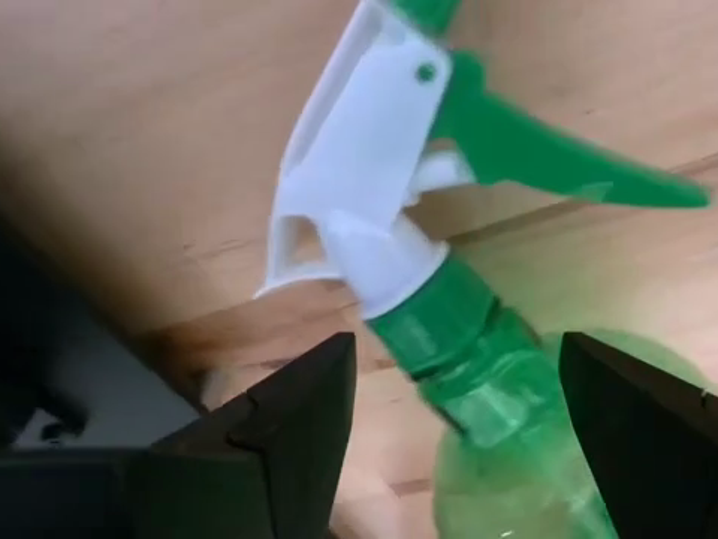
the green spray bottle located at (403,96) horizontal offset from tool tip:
Left: 0.013 m.
